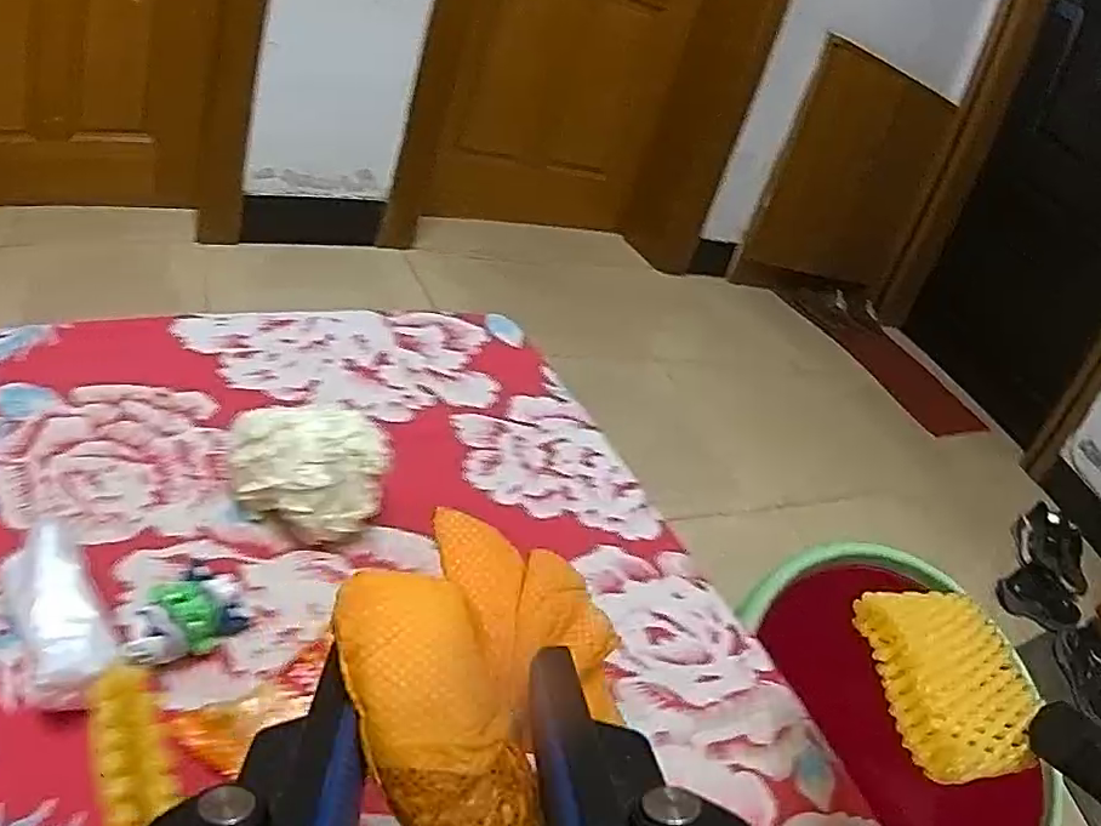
Query: If the left and right halves of the photo were swapped, would the white wrapper at (52, 611) end up in the right half?
Result: yes
Query: Starting at the white wrapper at (52, 611) in the picture, which direction, left or right, leads horizontally to the crumpled white ball at (304, 471)?
Result: right
